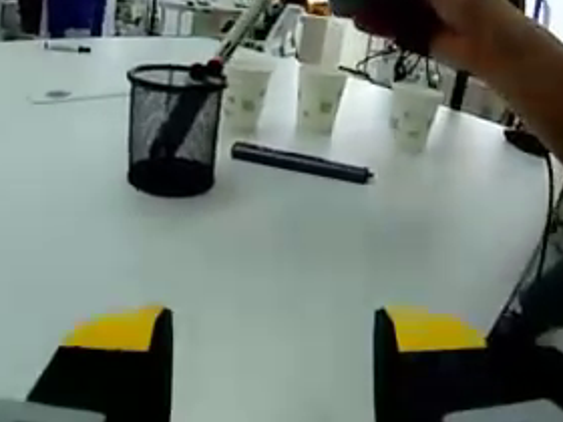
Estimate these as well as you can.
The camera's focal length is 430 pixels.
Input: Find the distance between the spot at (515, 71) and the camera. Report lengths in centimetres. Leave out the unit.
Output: 27.6
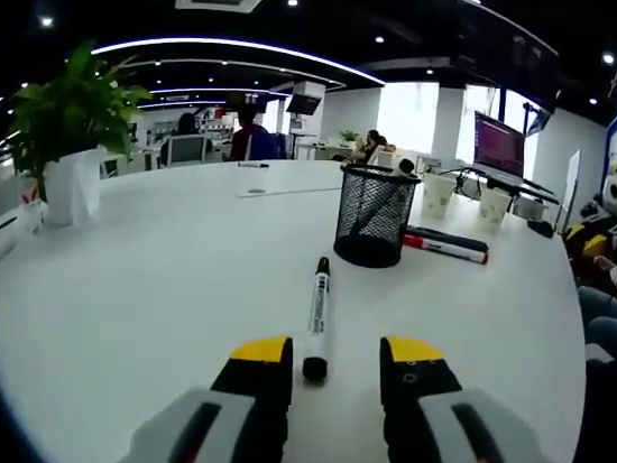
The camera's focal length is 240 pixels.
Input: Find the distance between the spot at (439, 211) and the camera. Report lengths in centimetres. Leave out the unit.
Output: 42.4
